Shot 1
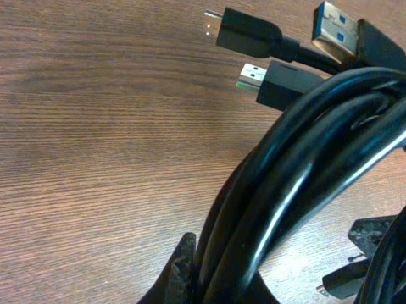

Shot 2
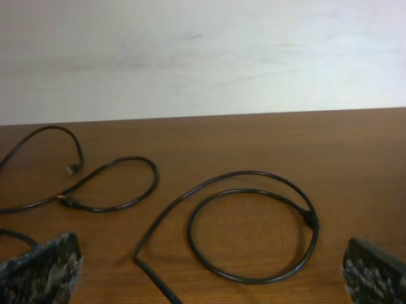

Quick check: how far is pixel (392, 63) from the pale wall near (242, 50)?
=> 12.4 inches
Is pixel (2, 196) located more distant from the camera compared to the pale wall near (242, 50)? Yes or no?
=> no
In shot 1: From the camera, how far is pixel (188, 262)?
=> 3.0 inches
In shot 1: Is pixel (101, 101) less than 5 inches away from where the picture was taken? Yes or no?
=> no
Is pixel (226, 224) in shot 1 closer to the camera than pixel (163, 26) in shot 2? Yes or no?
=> yes
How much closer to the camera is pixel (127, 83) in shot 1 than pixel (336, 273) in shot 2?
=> 2.7 inches
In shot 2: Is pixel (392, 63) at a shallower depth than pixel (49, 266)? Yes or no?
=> no
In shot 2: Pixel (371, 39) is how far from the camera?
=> 20.7 inches
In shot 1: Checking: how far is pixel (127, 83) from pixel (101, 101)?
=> 0.9 inches
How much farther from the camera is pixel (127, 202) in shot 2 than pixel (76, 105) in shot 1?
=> 7.8 inches
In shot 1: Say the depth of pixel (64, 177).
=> 7.0 inches
